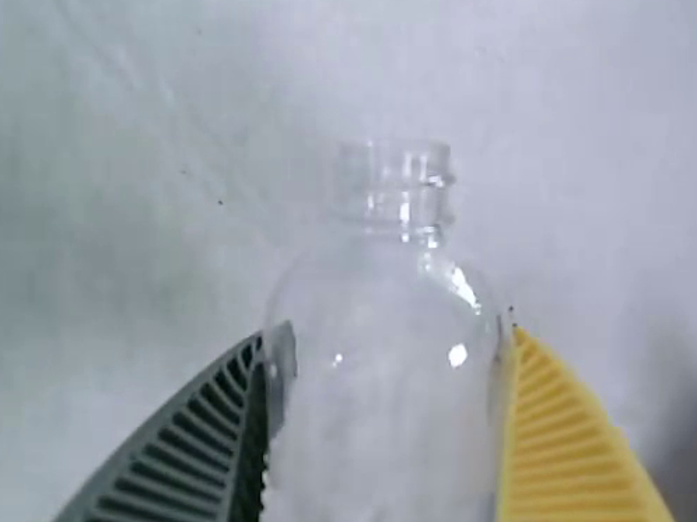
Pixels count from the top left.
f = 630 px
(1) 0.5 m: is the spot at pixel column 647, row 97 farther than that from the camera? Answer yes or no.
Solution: No
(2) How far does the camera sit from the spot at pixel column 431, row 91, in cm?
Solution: 19.5 cm
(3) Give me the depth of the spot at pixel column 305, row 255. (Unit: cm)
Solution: 17.3 cm
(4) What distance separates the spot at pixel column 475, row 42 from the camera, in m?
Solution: 0.204 m
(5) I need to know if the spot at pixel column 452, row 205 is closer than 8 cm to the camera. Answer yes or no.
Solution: No
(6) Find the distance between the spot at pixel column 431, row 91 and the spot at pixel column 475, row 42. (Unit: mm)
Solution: 25 mm
